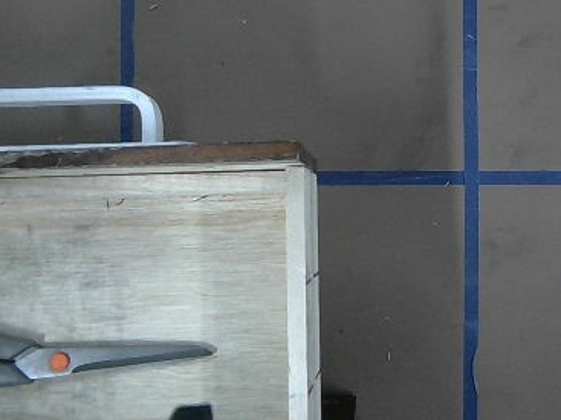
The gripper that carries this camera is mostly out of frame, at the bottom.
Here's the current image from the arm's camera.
Is the handle @ (110, 93) less than 50 centimetres from where the fingers end? Write 1 for yes and 0 for no.
1
